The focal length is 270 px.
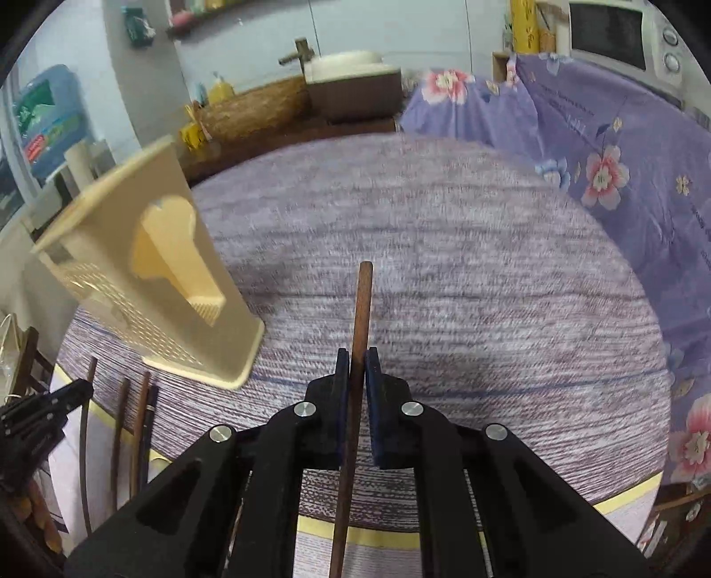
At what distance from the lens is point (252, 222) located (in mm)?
317

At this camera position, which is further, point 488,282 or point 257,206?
point 257,206

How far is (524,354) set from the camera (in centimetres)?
15.4

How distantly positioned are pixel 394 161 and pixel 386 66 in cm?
34.2

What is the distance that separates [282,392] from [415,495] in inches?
4.21

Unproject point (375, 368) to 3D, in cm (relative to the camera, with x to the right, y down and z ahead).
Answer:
(0.7, 3.1, 10.0)

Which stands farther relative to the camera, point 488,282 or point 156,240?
point 488,282

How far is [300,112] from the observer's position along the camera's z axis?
66.3 centimetres

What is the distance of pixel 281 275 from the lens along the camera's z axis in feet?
0.803

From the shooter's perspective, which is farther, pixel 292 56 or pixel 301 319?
pixel 292 56

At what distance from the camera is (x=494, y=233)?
0.236 metres

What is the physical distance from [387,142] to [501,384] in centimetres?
42.0

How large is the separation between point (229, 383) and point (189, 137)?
1052 millimetres

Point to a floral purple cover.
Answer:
(613, 169)

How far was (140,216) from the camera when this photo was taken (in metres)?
0.089

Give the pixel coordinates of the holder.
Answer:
(151,276)

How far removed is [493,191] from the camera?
0.279 meters

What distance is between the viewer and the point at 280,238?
0.282 m

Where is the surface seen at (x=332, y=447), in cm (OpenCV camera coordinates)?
(-0.6, 4.2, 6.2)
